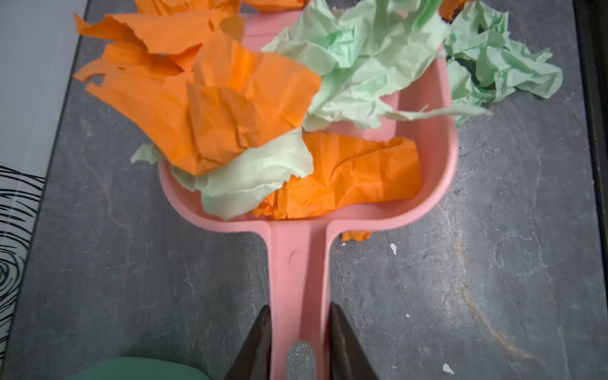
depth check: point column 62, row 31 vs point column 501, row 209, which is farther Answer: point column 62, row 31
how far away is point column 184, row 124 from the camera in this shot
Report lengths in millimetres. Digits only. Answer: 78
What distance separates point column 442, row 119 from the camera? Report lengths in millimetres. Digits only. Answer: 96
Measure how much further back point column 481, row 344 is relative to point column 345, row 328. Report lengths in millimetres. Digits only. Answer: 132
